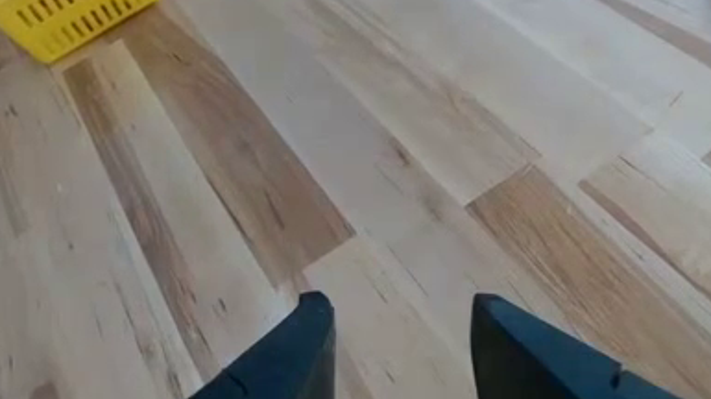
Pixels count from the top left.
Q: How much farther from the viewer is the spot at (x=52, y=248) than the spot at (x=128, y=381)? (Unit: centimetres) Round it.
A: About 5 centimetres.
Q: If I'm looking through this camera, how far away is the spot at (x=253, y=381)? (Unit: centimetres) Round it.
A: 7 centimetres, roughly.
Q: Depth to the spot at (x=74, y=278), please. (Unit: centimetres) Round it.
A: 29 centimetres.
Q: depth from camera for the spot at (x=362, y=292)
(Unit: centimetres) Round it.
A: About 25 centimetres.
Q: what depth is the spot at (x=239, y=392) at
(Unit: centimetres) Round it.
A: Somewhere near 7 centimetres.
Q: Is the spot at (x=141, y=253) in excess of 17 centimetres from the lens? Yes or no?
A: Yes
Q: How far is it from the spot at (x=141, y=253) over to the spot at (x=52, y=248)? (Unit: centimetres) Round it.
A: I'd say 5 centimetres.
